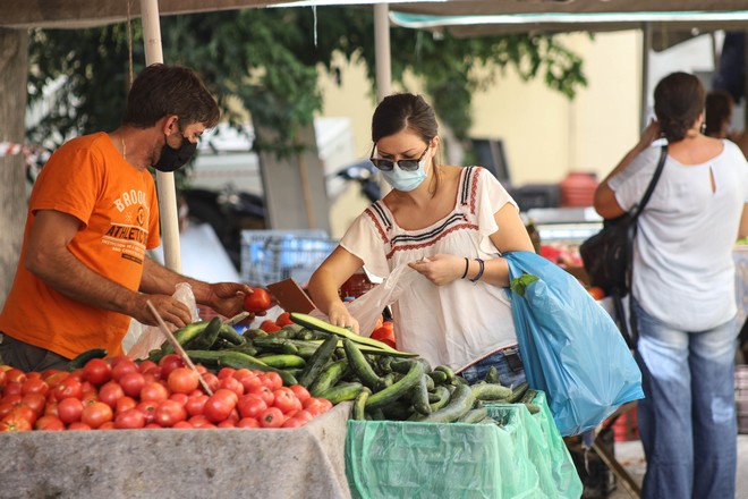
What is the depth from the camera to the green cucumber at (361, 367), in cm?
701.5
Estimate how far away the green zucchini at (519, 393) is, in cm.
755.1
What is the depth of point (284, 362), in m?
7.093
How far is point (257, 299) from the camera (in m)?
8.408
